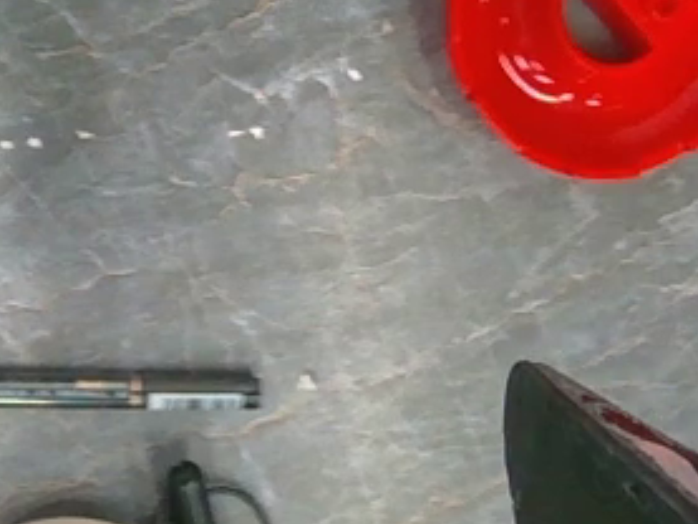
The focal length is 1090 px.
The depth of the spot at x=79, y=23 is 28.2 cm.
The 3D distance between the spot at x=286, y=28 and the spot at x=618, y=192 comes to 11.1 cm.
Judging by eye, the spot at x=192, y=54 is 29.2 cm from the camera.
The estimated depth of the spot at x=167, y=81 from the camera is 29.2 cm.
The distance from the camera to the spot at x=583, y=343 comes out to 34.0 cm.
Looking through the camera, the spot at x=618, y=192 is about 33.3 cm away.
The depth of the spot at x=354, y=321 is 31.9 cm.
